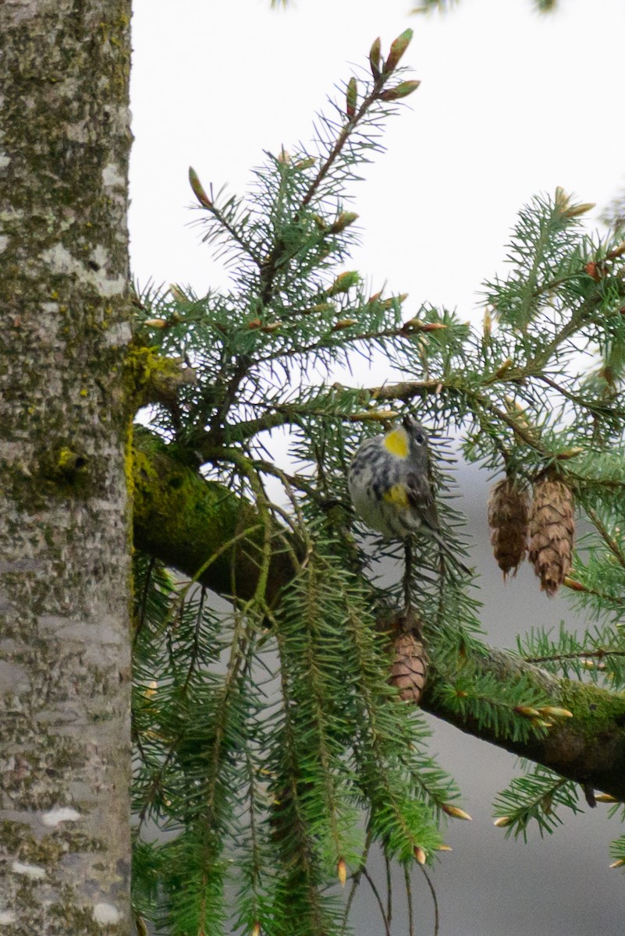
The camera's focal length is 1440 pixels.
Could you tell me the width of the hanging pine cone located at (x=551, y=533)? 2.7 cm
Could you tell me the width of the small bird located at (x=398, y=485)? 5.3 cm
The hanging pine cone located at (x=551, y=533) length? 7.1 cm
